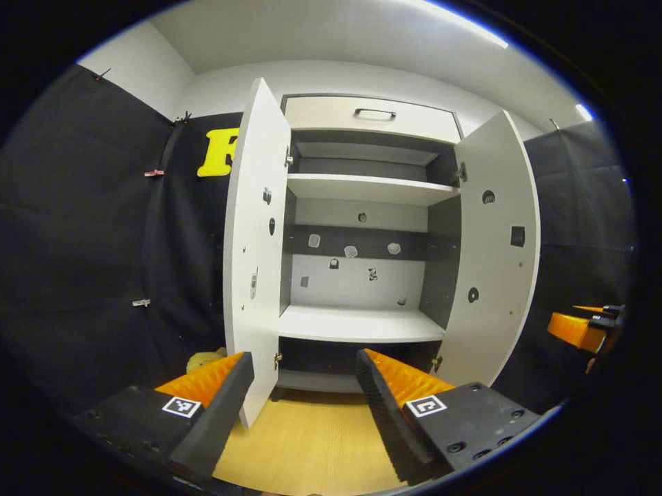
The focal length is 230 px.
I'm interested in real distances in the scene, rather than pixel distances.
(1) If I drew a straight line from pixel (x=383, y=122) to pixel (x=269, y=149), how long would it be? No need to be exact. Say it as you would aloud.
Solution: thirty-one centimetres
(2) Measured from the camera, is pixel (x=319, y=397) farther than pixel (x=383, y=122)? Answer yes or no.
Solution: yes
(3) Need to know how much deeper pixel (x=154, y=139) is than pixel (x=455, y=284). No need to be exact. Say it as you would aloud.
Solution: eighteen centimetres
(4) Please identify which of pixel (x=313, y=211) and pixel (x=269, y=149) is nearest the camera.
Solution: pixel (x=269, y=149)
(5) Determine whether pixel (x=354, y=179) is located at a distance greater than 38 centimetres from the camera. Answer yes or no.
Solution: yes
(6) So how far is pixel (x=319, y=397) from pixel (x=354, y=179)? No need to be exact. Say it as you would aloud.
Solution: seventy-one centimetres
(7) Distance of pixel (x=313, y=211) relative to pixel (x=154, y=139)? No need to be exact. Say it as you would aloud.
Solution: eighty-nine centimetres
